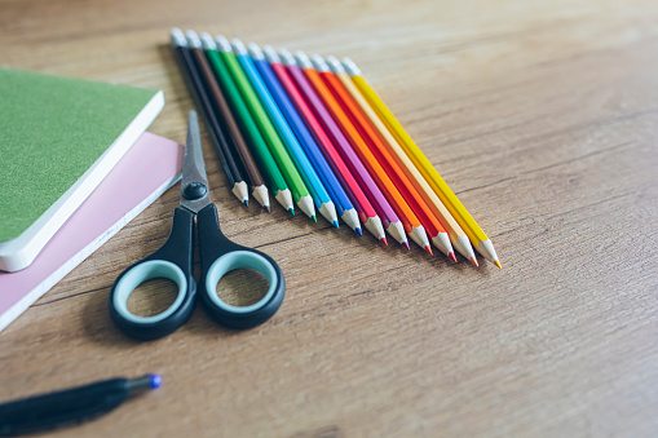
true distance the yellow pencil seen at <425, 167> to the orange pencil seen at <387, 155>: 1 inch
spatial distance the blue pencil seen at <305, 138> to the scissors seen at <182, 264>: 5 inches
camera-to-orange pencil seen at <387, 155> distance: 19 inches
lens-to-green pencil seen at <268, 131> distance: 19 inches
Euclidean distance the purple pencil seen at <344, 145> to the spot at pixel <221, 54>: 5 inches
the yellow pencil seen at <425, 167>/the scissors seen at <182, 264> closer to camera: the scissors
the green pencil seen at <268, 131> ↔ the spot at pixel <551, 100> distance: 8 inches
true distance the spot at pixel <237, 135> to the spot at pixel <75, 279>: 5 inches
